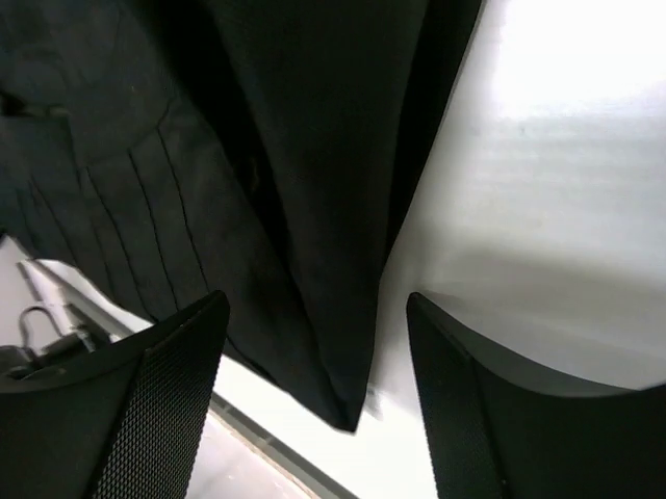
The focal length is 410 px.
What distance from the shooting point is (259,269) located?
170mm

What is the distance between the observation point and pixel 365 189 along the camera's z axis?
12.3 cm

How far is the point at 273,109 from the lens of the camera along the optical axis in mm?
112

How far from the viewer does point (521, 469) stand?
0.064m

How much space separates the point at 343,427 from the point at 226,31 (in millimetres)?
166

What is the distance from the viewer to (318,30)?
100 mm

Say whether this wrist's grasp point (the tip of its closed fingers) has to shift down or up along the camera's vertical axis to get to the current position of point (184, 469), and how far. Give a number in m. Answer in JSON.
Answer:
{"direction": "down", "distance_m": 0.041}

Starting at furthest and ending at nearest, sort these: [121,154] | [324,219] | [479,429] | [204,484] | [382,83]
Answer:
[204,484] → [121,154] → [324,219] → [382,83] → [479,429]

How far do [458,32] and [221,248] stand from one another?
0.125 metres

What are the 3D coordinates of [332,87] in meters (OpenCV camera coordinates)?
(0.000, -0.044, 0.106)

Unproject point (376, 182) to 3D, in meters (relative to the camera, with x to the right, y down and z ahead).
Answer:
(0.013, -0.022, 0.122)

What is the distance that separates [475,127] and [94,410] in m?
0.105

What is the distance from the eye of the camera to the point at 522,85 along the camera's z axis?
0.095 meters

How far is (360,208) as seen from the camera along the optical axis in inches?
4.96

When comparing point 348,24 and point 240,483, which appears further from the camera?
point 240,483

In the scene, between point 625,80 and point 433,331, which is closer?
point 625,80

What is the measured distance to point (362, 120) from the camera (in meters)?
0.110

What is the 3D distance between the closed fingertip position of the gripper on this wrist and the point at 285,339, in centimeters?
3.9

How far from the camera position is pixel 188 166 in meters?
0.167

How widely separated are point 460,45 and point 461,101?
0.013 m

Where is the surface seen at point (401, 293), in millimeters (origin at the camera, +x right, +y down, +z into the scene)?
(25, 14, 151)

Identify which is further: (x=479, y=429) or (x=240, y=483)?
(x=240, y=483)

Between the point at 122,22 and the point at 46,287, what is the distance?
698 mm

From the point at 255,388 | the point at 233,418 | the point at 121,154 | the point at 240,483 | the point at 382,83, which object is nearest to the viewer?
the point at 382,83

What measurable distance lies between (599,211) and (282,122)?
0.274 feet

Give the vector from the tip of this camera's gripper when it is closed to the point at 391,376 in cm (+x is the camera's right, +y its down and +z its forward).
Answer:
(3.2, 3.6, 2.8)

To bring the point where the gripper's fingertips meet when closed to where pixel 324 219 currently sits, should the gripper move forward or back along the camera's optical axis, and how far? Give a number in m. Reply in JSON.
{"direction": "back", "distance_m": 0.021}
